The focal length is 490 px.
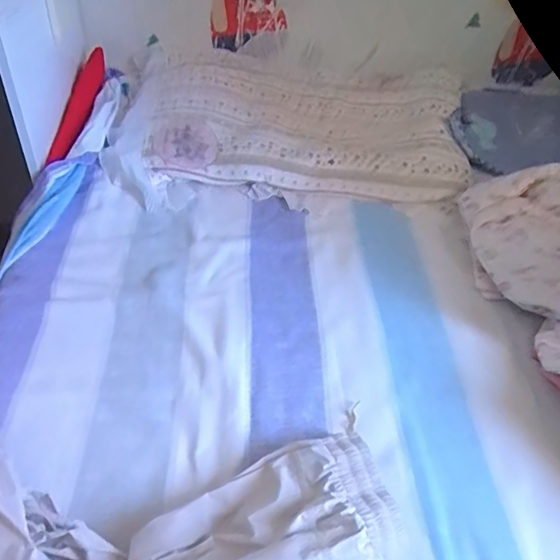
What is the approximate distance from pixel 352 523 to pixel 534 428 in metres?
0.342

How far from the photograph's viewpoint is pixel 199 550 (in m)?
0.493

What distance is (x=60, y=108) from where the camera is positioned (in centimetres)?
99.8

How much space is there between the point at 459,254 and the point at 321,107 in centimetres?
45.4

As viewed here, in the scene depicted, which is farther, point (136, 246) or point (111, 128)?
point (111, 128)

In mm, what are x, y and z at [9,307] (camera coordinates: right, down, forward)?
(-395, 40, 724)

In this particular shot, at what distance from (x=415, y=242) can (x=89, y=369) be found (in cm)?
61.0

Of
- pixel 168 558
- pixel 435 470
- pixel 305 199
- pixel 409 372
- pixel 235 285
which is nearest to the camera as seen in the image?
pixel 168 558

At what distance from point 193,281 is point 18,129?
0.399m

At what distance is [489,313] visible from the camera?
817 millimetres

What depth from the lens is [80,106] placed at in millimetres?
1063

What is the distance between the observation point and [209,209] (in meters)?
0.934

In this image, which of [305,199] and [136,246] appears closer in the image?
[136,246]

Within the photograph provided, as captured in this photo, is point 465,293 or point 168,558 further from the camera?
point 465,293

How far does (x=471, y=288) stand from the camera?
0.853 meters

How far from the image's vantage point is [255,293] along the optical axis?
0.804m

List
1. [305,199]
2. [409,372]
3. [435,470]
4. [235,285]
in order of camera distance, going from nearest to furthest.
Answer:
[435,470]
[409,372]
[235,285]
[305,199]

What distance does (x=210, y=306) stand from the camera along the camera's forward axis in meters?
0.777

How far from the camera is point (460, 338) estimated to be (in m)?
0.780

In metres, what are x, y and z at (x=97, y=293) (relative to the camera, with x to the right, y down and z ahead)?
(-0.280, 0.020, 0.760)

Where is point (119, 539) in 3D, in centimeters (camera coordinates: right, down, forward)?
(-17.3, 28.0, 53.3)

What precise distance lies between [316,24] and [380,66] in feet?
0.607

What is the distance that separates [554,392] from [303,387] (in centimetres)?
36.4
